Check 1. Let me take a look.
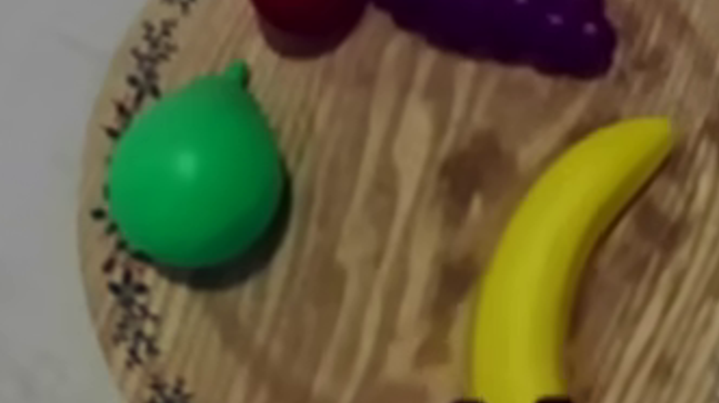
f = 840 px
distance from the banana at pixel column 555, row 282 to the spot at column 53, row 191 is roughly 250 millimeters
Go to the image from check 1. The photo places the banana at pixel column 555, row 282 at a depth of 287 millimeters.
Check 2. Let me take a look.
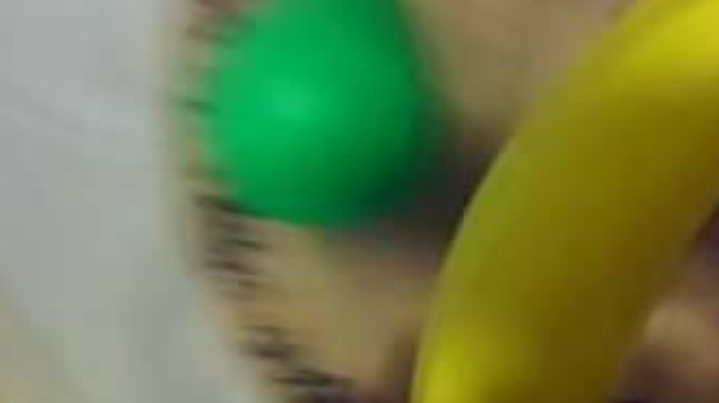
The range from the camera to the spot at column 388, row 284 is 290 millimeters.
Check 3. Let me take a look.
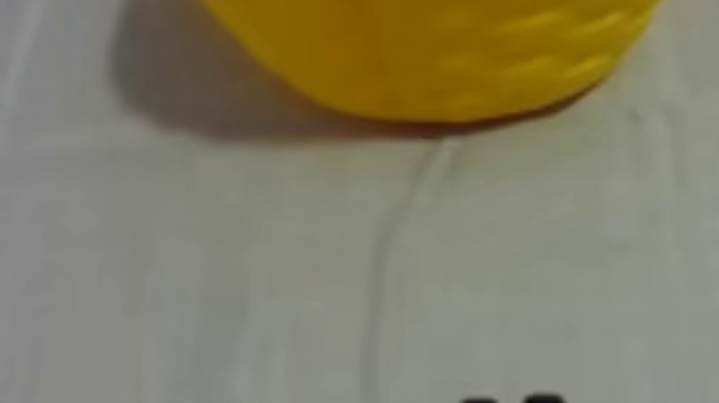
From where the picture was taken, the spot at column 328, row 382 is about 271 millimeters away.
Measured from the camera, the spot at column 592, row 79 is 295 millimeters away.
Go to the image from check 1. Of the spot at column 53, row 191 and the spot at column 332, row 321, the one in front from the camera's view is the spot at column 332, row 321.
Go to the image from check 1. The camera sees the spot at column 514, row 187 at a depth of 335 millimeters.
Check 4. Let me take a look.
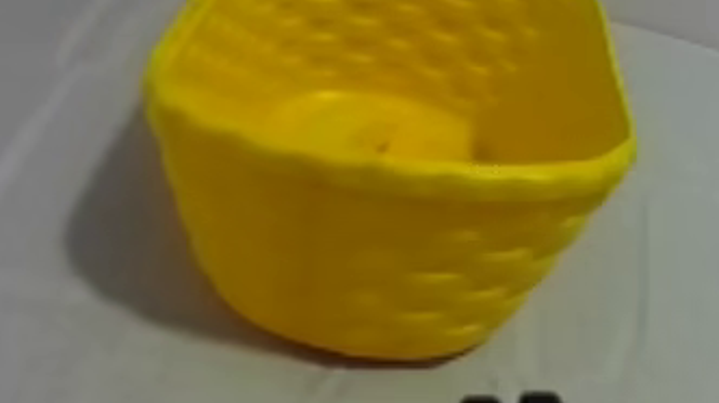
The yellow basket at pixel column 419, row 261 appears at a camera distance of 319 millimeters.
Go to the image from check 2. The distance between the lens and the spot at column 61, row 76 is 343 millimeters.
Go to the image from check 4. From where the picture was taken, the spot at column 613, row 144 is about 336 millimeters away.
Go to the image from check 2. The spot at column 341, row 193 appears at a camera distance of 241 millimeters.
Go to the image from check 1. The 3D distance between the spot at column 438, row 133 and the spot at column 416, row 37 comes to 48 millimeters.
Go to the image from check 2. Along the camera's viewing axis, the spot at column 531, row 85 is 270 millimeters out.
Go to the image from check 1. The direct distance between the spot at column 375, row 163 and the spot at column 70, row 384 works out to 173 millimeters.
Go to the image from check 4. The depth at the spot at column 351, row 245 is 315 millimeters.
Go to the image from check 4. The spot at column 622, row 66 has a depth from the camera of 642 millimeters.
